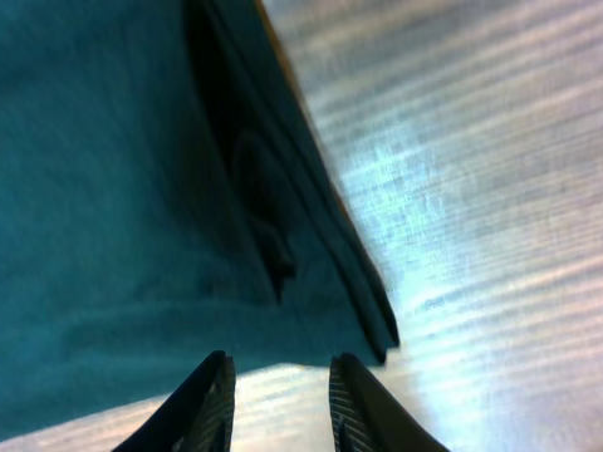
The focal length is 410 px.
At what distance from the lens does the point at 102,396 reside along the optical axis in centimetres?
19.1

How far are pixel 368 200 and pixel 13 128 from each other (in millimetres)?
103

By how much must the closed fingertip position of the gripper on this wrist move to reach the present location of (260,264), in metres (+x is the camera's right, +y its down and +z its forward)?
(-0.009, -0.021, 0.044)

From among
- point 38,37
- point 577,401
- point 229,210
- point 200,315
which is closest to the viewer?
point 38,37

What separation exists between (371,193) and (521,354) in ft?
0.35

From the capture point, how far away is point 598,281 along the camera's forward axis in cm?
14.6

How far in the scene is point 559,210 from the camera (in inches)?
5.02

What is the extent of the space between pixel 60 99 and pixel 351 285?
10.6 centimetres

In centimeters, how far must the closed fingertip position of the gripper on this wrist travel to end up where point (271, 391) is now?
10.3

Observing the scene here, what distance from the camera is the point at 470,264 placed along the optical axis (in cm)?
14.1

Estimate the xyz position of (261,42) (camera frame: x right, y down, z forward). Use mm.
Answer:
(-9, -44, 96)

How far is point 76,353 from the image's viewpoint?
0.17 metres

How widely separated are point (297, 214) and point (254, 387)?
4.01 inches

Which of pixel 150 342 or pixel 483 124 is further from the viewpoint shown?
pixel 150 342

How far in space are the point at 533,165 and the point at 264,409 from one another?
15.9 centimetres

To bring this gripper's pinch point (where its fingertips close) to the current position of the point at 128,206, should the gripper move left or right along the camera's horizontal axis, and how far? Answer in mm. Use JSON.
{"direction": "left", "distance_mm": 49}

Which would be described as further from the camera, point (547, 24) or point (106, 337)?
point (106, 337)

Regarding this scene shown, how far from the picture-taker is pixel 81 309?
153 mm

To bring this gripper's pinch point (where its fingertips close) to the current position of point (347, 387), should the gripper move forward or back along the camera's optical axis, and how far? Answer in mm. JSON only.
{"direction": "back", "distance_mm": 22}

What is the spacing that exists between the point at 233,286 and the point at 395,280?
5.7 cm

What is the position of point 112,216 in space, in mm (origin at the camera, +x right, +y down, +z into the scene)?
(-60, -3, 126)

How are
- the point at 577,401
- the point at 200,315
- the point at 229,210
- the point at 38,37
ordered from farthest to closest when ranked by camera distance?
the point at 577,401 > the point at 200,315 > the point at 229,210 > the point at 38,37

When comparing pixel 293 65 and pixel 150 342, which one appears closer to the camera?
pixel 293 65

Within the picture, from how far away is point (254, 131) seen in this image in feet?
0.36

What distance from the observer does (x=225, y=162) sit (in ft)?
0.38

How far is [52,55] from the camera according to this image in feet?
0.32

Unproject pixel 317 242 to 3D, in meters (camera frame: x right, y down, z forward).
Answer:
(0.005, 0.005, 0.132)
